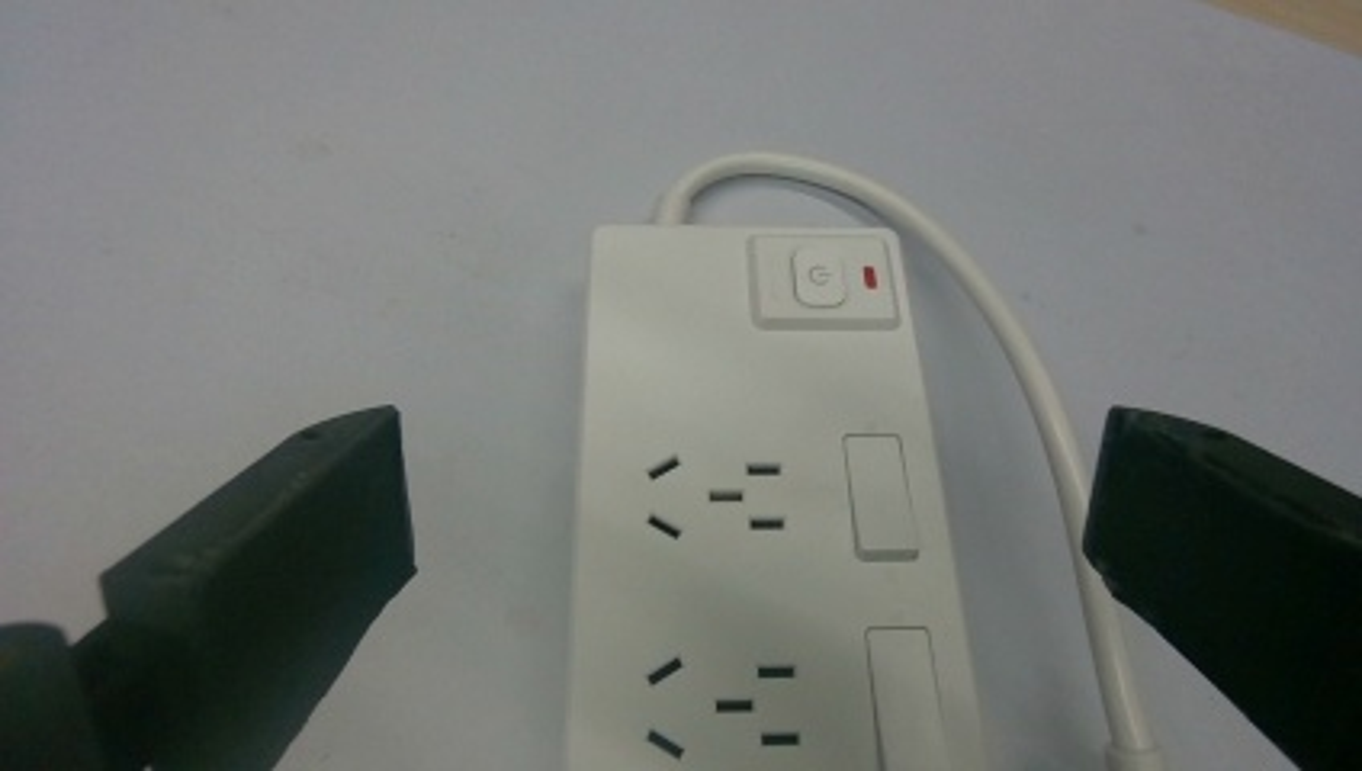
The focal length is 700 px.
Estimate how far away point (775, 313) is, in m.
0.177
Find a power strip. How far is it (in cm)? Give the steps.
Location: (772, 647)
Opposite edges: (579, 499), (942, 499)
Span in pixels = 942 − 579 = 363 px
Real span ≈ 8.3 cm
Depth = focal length × real span / span in pixels = 700 × 8.3 / 363 = 16.0 cm
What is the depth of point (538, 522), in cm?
18.0
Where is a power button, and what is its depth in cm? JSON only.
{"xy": [820, 274], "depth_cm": 18.2}
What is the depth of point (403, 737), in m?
0.159
